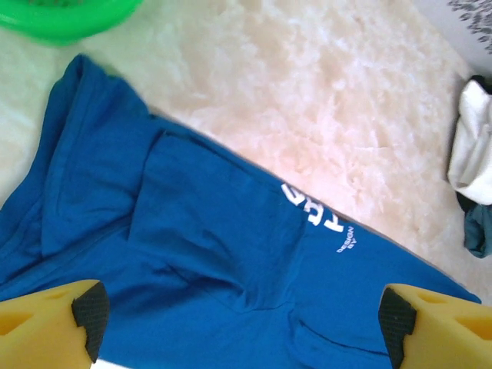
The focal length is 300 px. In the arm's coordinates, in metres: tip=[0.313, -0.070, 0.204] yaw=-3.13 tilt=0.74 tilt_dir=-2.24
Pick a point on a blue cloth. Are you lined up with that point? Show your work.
Blue cloth: at (227, 269)
Where the gripper would land if lowered straight down: (131, 245)
Offset right in the picture ≈ 0.088 m
Offset up in the picture ≈ -0.025 m
Picture right, in the arm's axes = (cos(yaw), sin(yaw)) = (cos(-3.13), sin(-3.13)) = (-1.000, -0.012)
Picture up, in the arm's axes = (-sin(yaw), cos(yaw)) = (0.012, -1.000)
Move = offset right · picture right + offset up · picture up = 0.088 · (-1.000, -0.012) + (-0.025) · (0.012, -1.000) = (-0.088, 0.024) m
Goal = tip + move = (0.313, -0.070) + (-0.088, 0.024) = (0.225, -0.046) m
Distance to move = √((-0.088)² + 0.024²) = 0.091 m
Lined up (within 0.02 m)? 0.091 ≥ 0.02, so no
